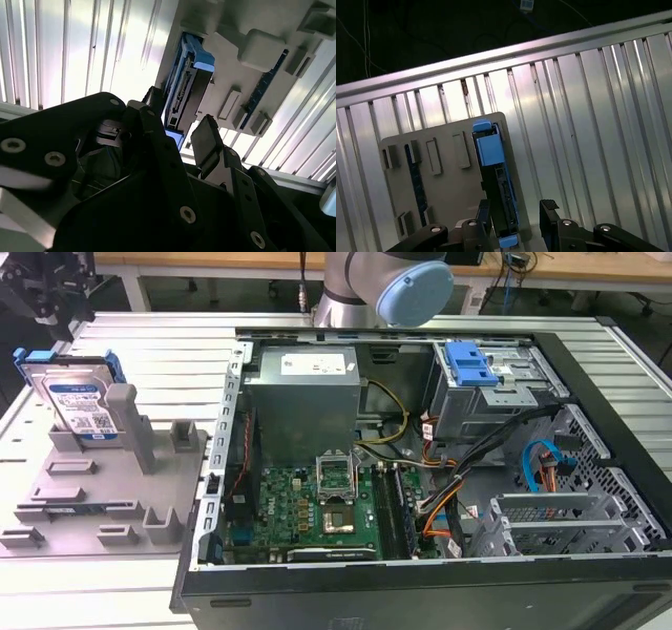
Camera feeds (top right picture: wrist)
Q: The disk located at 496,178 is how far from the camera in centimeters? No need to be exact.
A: Approximately 19 centimeters.
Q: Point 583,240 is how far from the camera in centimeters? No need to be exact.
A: Approximately 10 centimeters.
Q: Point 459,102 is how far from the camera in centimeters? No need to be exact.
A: Approximately 35 centimeters.
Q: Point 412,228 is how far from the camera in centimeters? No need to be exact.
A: Approximately 33 centimeters.
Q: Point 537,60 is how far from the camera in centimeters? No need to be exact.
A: Approximately 35 centimeters.
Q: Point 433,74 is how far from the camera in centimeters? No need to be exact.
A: Approximately 36 centimeters.
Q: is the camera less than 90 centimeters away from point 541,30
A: No.
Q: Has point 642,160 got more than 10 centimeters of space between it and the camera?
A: Yes.
